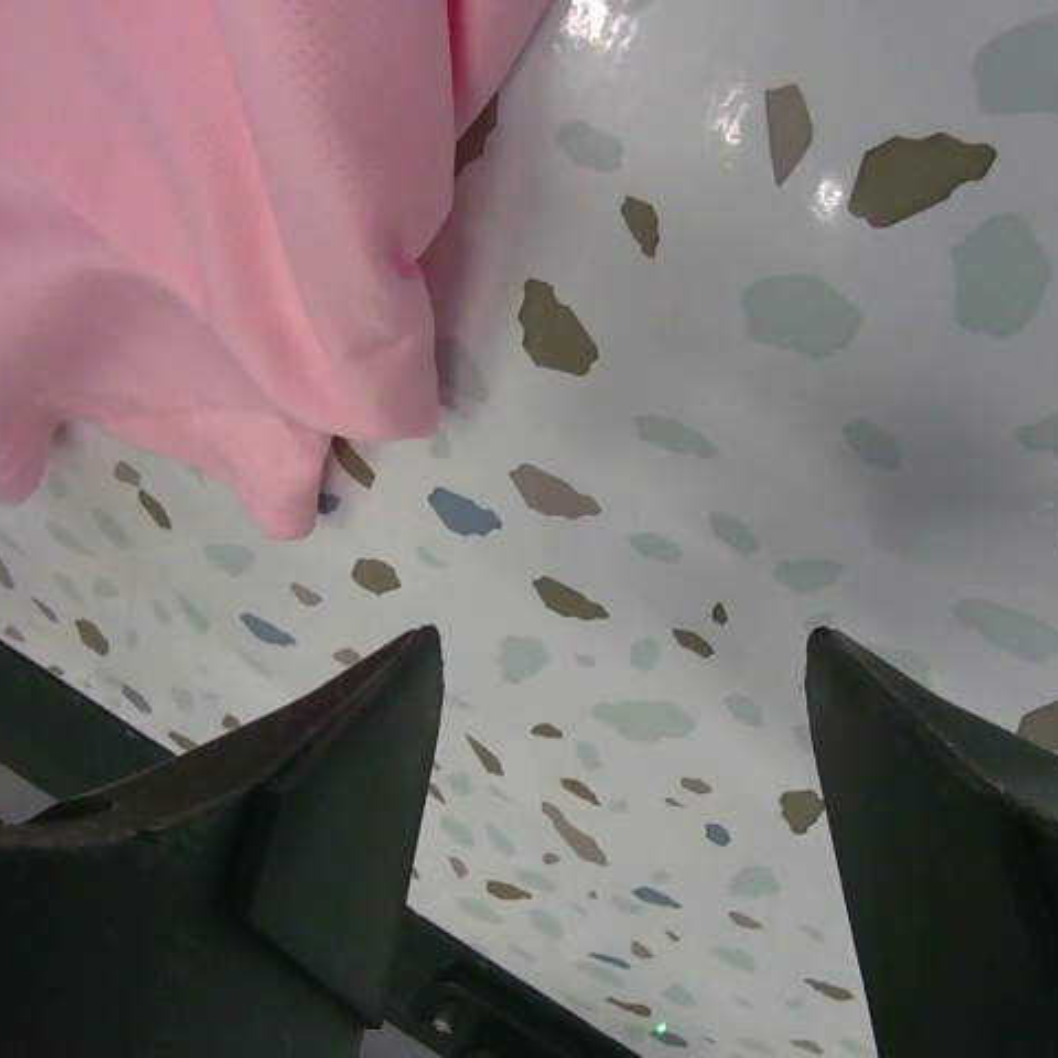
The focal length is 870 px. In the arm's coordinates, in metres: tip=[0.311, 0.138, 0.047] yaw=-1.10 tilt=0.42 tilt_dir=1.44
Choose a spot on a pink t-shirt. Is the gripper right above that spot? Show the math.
Pink t-shirt: pixel (173, 221)
Where the gripper would land: (690, 520)
Error right in the picture ≈ -0.101 m
Error up in the picture ≈ 0.055 m
Picture right, in the arm's axes = (cos(yaw), sin(yaw)) = (cos(-1.10), sin(-1.10)) = (0.454, -0.891)
Picture up, in the arm's axes = (-sin(yaw), cos(yaw)) = (0.891, 0.454)
Move = error right × picture right + error up × picture up = -0.101 × (0.454, -0.891) + 0.055 × (0.891, 0.454) = (0.003, 0.115) m
New position = tip + move = (0.311, 0.138) + (0.003, 0.115) = (0.314, 0.253) m
Length of the move = √(0.003² + 0.115²) = 0.115 m
Lined up (within 0.02 m)? 0.115 ≥ 0.02, so no
